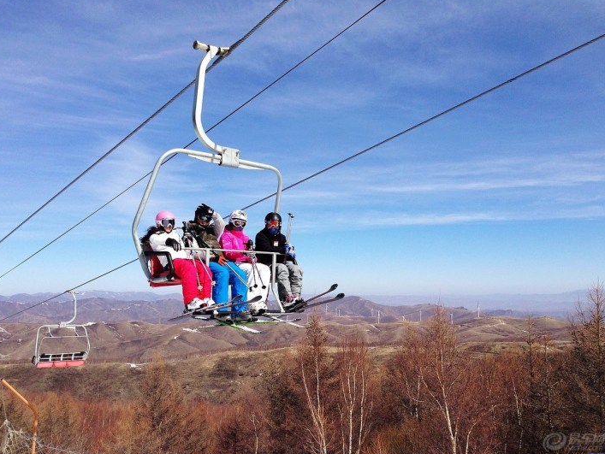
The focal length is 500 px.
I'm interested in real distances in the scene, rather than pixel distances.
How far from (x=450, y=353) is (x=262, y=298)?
142 ft

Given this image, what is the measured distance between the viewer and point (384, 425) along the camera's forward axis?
200ft

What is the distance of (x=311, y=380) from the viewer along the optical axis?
4469cm

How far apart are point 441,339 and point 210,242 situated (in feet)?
143

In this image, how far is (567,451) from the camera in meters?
38.6

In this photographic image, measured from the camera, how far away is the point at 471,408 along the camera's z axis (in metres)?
38.1

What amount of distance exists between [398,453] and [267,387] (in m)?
15.2

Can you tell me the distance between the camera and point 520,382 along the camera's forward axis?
166 ft

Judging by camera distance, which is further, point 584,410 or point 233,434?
point 233,434

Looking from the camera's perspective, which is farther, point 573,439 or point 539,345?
point 539,345

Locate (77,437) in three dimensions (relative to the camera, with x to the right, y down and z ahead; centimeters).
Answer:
(-3117, 2917, 6898)

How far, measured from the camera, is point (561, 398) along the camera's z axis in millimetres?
42061

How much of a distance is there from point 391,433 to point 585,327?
26.3m

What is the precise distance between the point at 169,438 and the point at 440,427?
98.5ft

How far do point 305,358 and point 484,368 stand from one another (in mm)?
27400

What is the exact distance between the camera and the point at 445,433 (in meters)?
37.4

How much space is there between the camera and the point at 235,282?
990 centimetres

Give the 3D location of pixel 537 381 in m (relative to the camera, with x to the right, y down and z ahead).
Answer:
(20.22, 13.33, 42.93)

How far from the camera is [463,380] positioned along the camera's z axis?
4022 cm

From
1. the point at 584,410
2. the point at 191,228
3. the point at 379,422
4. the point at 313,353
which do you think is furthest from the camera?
the point at 379,422

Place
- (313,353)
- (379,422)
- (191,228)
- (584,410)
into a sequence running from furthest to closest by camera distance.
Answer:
(379,422), (313,353), (584,410), (191,228)

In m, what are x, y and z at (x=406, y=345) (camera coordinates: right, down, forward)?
(13.33, 15.36, 64.32)

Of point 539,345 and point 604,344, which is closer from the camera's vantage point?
point 604,344
